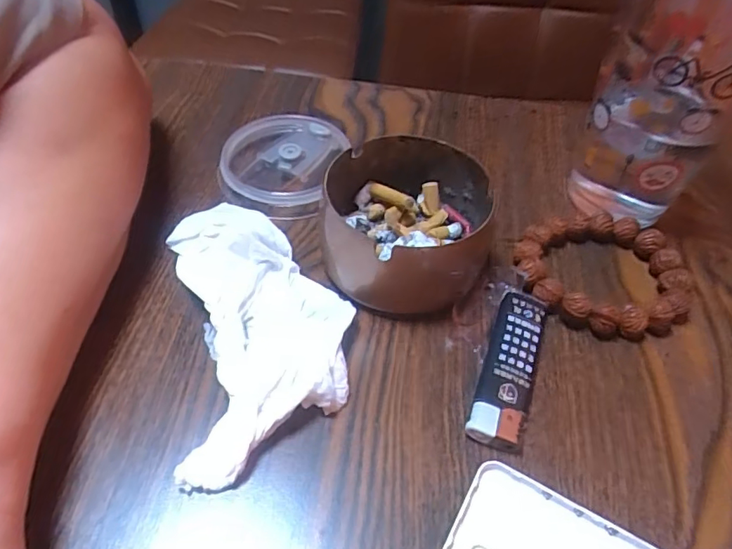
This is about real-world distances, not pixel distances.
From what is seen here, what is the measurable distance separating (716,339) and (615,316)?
0.059 metres

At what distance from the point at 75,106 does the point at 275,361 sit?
0.474ft

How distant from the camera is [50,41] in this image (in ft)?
0.787

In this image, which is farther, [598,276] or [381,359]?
[598,276]

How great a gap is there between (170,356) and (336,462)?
9.3 cm

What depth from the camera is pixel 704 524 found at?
214 millimetres

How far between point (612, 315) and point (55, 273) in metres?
0.250

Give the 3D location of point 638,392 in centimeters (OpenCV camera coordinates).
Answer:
(12.6, 5.5, 25.0)

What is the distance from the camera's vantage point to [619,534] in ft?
0.648

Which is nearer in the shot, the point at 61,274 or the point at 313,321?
the point at 61,274

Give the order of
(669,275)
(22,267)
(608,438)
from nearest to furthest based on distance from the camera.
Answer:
(22,267) < (608,438) < (669,275)

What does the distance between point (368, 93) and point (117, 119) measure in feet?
0.671

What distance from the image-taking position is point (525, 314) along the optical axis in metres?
0.264

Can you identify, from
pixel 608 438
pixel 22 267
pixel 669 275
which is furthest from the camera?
pixel 669 275

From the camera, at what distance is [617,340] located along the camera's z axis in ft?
0.885

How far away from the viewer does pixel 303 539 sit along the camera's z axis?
0.664 ft

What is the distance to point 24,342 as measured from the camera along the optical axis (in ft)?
0.652

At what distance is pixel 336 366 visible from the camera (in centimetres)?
23.9

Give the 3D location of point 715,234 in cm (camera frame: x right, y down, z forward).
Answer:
(21.0, -2.4, 32.4)

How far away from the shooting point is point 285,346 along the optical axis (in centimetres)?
24.1

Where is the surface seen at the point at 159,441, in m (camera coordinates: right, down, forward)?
(-0.086, 0.070, 0.225)

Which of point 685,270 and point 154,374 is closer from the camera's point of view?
point 154,374

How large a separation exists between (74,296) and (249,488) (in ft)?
0.348
